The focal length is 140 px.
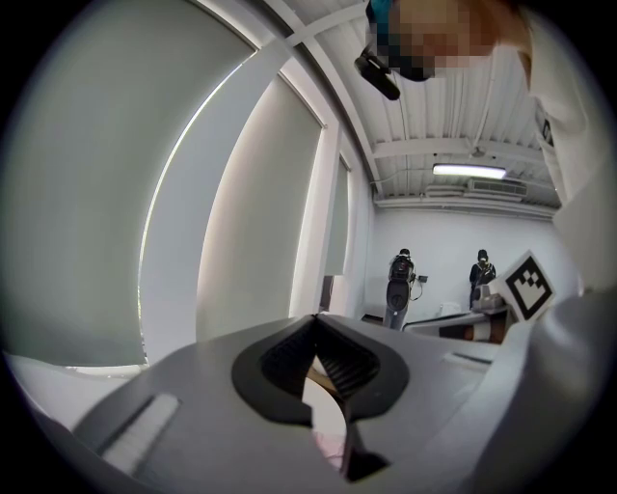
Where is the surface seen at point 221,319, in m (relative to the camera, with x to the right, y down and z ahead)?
(-0.474, 0.395, 0.651)

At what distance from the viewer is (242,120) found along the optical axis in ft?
1.669

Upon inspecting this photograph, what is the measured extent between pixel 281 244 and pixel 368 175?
2.206m

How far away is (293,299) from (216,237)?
75.5 centimetres

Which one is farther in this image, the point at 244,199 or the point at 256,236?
the point at 256,236

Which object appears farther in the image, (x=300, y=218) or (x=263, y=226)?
(x=300, y=218)

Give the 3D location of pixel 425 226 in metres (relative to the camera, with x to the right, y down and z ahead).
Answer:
(2.275, -0.381, 2.423)

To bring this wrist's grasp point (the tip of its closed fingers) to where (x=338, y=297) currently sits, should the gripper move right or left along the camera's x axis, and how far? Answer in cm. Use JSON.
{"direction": "right", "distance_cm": 35.0}

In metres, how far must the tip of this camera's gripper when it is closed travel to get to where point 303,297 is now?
1.047

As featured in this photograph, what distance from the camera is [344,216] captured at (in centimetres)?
184.7

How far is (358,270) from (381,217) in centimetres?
163.8

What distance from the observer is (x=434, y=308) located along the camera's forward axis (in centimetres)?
207.1

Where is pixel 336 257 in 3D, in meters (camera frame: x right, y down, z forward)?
(0.304, 0.134, 1.650)

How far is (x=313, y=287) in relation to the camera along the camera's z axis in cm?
107.2

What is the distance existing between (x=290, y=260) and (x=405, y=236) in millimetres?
2580

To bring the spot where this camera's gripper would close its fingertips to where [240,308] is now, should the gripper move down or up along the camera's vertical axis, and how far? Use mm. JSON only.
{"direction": "down", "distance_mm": 309}

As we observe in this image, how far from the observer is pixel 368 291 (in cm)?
283.7

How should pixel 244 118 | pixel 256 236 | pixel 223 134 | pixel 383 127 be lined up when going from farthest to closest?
pixel 383 127 → pixel 256 236 → pixel 244 118 → pixel 223 134

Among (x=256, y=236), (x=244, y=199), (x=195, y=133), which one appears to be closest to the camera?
(x=195, y=133)

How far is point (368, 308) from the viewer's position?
2.774 metres

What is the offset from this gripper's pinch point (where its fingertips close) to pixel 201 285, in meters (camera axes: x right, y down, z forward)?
(-0.514, 0.132, 0.464)

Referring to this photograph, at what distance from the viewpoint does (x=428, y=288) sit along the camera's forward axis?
7.240 feet

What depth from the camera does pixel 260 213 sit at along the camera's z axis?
84.0 cm

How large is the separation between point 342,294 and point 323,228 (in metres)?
1.019

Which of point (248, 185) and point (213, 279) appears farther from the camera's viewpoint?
point (248, 185)

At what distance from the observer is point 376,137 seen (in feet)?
5.232

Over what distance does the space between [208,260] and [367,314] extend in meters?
3.056
